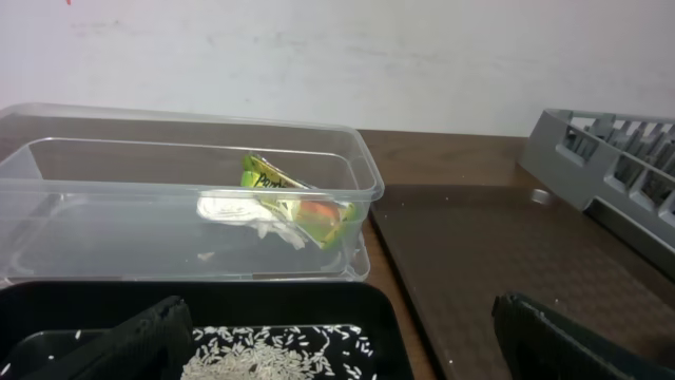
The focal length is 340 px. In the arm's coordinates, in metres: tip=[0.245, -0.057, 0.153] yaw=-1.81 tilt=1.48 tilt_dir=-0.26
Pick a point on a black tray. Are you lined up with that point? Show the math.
Black tray: at (47, 309)
Spot straight below the gripper: below the picture
Error right in the picture ≈ -0.178 m
Error up in the picture ≈ 0.091 m
Picture right, in the arm's axes = (cos(yaw), sin(yaw)) = (cos(-1.81), sin(-1.81)) = (-0.237, -0.972)
Picture up, in the arm's axes = (-sin(yaw), cos(yaw)) = (0.972, -0.237)
Move = error right · picture right + error up · picture up = -0.178 · (-0.237, -0.972) + 0.091 · (0.972, -0.237) = (0.131, 0.151) m
Target = tip + move = (0.245, -0.057) + (0.131, 0.151) = (0.376, 0.094) m
Distance to move = √(0.131² + 0.151²) = 0.200 m
Lined up (within 0.02 m)? 0.200 ≥ 0.02, so no
